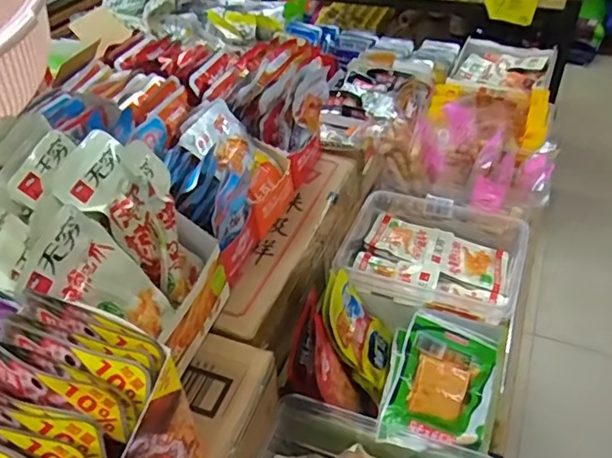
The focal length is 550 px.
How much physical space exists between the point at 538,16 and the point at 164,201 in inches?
61.09

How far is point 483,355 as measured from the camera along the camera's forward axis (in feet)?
1.797

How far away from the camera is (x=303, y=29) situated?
3.407ft

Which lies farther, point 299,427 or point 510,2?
point 510,2

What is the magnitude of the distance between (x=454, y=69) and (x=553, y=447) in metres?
1.272

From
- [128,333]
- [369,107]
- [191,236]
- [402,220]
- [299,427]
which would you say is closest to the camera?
[128,333]

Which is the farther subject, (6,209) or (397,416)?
(397,416)

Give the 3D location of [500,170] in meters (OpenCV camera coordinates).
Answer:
(0.265, -0.079, 0.745)

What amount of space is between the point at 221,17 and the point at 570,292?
1.306 meters

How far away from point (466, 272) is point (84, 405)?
0.490 m

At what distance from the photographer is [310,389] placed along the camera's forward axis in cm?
51.6

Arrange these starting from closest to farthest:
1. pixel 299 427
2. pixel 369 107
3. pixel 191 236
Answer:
pixel 191 236
pixel 299 427
pixel 369 107

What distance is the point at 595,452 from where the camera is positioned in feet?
5.379

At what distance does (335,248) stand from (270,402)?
8.23 inches

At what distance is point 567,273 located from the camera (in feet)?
5.592

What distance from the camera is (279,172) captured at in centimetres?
58.2

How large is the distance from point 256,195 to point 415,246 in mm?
234

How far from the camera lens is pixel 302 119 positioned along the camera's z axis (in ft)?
1.875

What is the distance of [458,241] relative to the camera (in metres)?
0.686

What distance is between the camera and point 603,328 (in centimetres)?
164.4

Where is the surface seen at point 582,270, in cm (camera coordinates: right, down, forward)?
(86.6, 13.0, 171.4)

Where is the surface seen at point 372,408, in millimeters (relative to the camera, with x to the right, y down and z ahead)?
(72, 194, 591)

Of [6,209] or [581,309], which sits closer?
[6,209]
